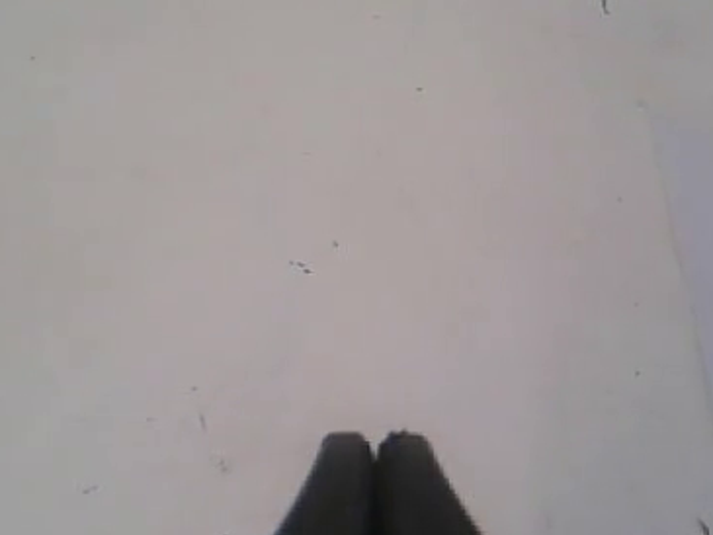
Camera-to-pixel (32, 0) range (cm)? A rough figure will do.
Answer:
44 cm
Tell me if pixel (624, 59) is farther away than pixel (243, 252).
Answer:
yes
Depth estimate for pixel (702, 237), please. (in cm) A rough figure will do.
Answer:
33 cm
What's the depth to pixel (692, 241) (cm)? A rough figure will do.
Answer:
33 cm
